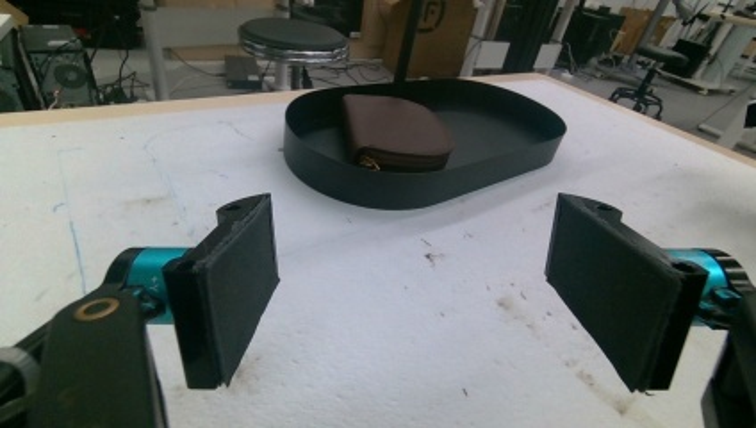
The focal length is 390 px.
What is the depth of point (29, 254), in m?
0.191
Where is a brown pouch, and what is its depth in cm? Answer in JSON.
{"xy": [400, 139], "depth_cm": 30.0}
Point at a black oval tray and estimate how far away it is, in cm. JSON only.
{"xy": [507, 131], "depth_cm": 43.3}
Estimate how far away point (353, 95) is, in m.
0.359
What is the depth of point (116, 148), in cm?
27.8
